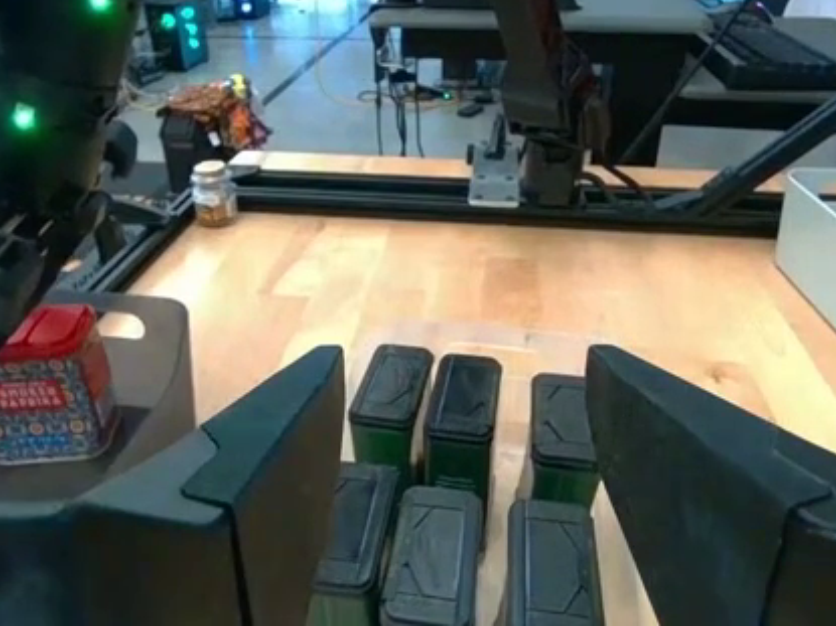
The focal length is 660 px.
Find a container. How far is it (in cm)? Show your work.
Pixel: (428, 594)
Edge pixels: (391, 555), (473, 561)
Size in pixels = √((473 − 391)² + (561 − 555)²) = 82 px
True size ≈ 2.9 cm
Distance from the camera = focal length × true size ÷ size in pixels = 660 × 2.9 ÷ 82 = 23.3 cm
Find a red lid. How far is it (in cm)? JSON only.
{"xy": [47, 337], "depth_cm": 35.4}
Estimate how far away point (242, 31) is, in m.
5.024
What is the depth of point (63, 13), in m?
0.259
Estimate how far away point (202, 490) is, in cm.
6.3
